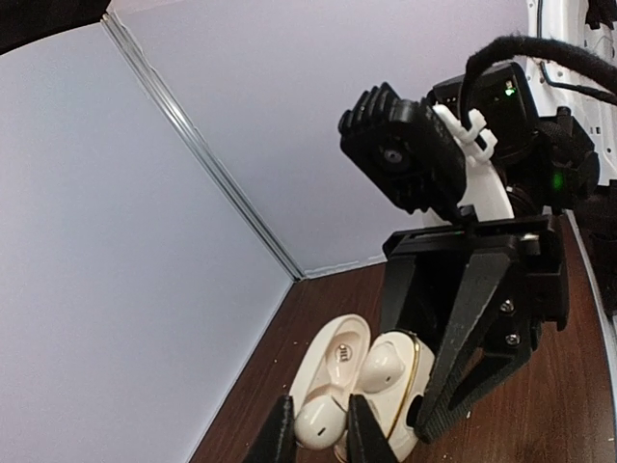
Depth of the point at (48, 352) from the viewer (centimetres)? Somewhere near 42.7 centimetres.
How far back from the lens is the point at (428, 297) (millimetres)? 155 millimetres.
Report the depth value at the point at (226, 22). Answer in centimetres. 57.0 centimetres.
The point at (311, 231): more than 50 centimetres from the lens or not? Yes
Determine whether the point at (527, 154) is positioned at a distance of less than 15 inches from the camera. Yes
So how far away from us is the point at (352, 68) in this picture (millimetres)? It's 551 millimetres away.
